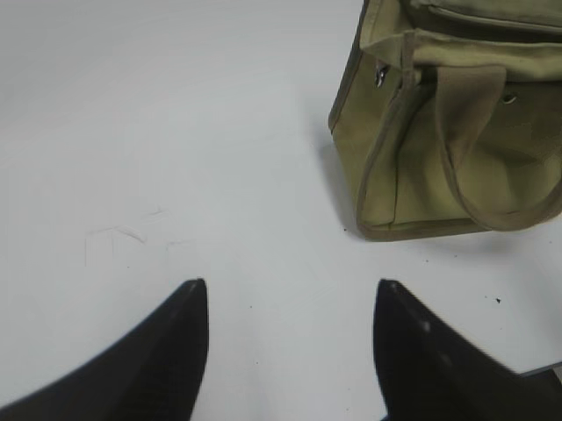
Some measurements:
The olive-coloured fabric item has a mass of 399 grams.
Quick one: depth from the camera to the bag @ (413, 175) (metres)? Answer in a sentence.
It's about 0.352 metres away.

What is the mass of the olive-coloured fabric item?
399 grams

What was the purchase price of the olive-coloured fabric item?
The photo cannot tell its price.

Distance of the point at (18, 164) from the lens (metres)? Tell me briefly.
Depth: 0.423 metres.

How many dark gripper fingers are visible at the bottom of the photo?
Two dark gripper fingers are visible.

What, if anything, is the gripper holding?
The gripper is not holding anything.

